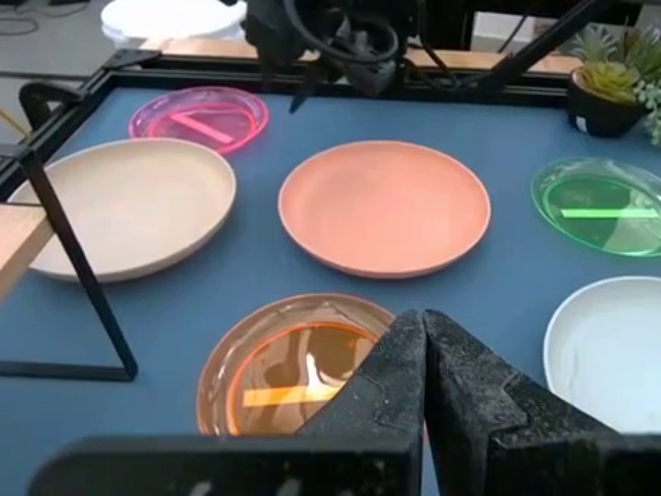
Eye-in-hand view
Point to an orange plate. <295, 361>
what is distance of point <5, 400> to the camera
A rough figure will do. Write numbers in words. thirty-five centimetres
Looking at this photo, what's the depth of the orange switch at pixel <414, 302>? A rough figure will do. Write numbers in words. not in the image
